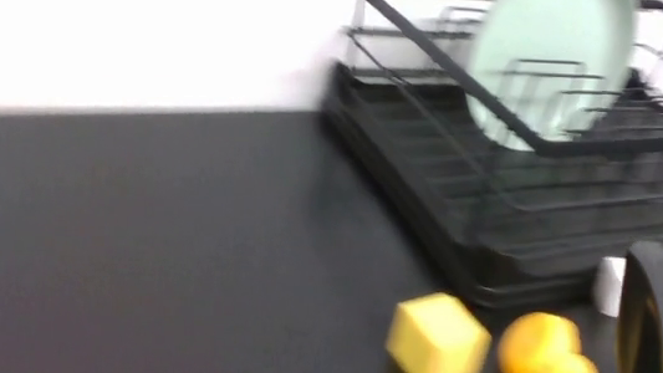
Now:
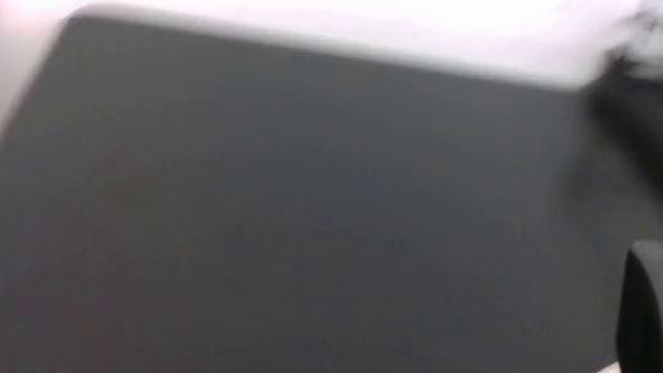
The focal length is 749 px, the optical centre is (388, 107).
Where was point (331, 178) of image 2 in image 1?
[36, 272]
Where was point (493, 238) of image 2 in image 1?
[221, 297]
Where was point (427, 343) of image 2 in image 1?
out of view
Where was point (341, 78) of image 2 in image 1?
[48, 147]
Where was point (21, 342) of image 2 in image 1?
out of view
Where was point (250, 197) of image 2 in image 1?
out of view
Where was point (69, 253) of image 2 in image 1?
out of view
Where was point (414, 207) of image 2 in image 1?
[135, 283]
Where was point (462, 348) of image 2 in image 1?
out of view
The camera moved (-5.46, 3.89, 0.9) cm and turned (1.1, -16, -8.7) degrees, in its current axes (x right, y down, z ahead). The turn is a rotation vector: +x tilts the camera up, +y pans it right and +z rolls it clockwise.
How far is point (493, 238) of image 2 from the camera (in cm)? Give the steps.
In image 1: (221, 297)
Lens distortion: small
Without the rotation = (221, 297) rotated by (-1.1, 16, 8.7) degrees = (405, 296)
Disparity in x = 405 - 493 = -88 px
Pixels from centre = 405 - 388 = 17 px
Depth = (focal length × move right - pixels from centre × move ahead) / disparity = (749 × (-5.46) - 17 × 0.9) / (-88) = (-4089.54 - 15.3) / (-88) = -4104.84 / (-88) = 46.6 cm
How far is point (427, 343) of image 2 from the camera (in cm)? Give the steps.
In image 1: out of view, so can't triangulate
Estimated depth ≈ 38.1 cm
